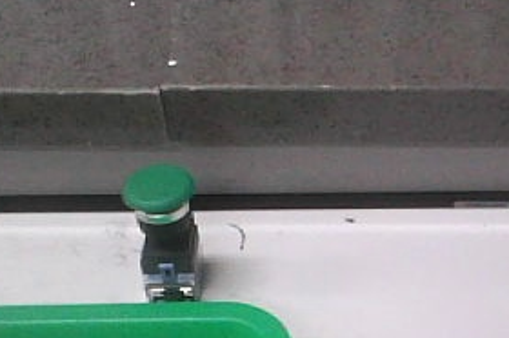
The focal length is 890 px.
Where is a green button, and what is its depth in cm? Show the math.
Location: (160, 188)
Edges: (124, 188), (193, 188)
Size in the image = 193 - 124 = 69 px
Real size ≈ 3.7 cm
Distance from the camera = focal length × real size / size in the image = 890 × 3.7 / 69 = 47.7 cm
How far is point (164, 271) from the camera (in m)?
0.497
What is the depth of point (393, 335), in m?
0.495
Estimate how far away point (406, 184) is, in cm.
58.3
